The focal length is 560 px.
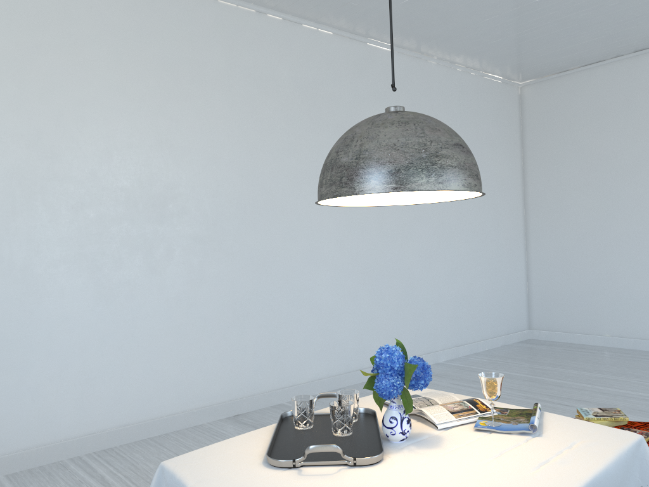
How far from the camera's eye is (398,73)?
21.1ft

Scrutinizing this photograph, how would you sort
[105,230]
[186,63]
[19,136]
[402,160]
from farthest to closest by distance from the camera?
[186,63] → [105,230] → [19,136] → [402,160]

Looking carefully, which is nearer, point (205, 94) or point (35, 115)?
point (35, 115)

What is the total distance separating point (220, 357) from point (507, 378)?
2967 mm

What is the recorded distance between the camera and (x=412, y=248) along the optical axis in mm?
6511

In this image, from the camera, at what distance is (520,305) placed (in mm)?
7990

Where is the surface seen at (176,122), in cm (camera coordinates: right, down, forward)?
(-122, -108, 464)

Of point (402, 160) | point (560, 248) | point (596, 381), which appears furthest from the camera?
point (560, 248)

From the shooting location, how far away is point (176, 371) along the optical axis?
459 centimetres

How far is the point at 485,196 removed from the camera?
24.6 ft

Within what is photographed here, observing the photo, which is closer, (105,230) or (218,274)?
(105,230)

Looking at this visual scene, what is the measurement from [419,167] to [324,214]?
393 cm

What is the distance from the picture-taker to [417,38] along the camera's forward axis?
6.14 m

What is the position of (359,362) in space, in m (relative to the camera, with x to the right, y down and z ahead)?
(0.36, 1.14, 5.92)

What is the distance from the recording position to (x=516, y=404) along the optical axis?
4890 mm

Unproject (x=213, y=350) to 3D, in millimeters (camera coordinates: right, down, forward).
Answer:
(-953, 828, 4814)

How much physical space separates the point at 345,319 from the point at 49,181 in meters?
3.07

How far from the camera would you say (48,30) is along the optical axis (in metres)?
4.01

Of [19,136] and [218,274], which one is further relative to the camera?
[218,274]

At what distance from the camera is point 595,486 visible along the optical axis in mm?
1671

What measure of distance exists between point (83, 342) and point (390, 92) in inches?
163

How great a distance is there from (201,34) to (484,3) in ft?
8.73

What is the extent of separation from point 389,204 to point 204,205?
9.19 feet
